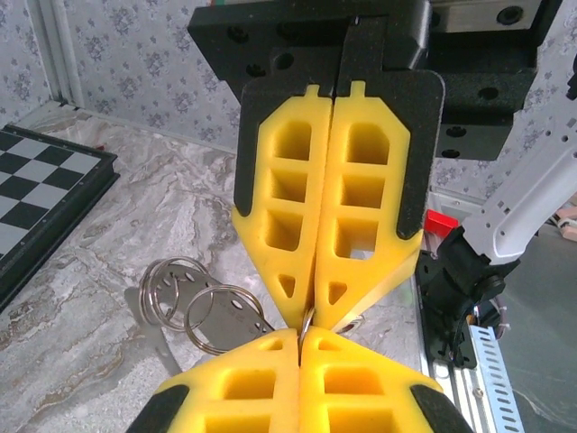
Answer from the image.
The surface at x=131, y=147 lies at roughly 64.6 centimetres from the camera.
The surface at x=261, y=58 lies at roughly 11.2 centimetres from the camera.
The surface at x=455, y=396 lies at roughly 44.8 centimetres from the camera.
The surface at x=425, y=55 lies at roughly 8.9 centimetres from the camera.
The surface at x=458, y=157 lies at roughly 13.9 centimetres from the camera.
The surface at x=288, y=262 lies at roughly 9.4 centimetres from the camera.
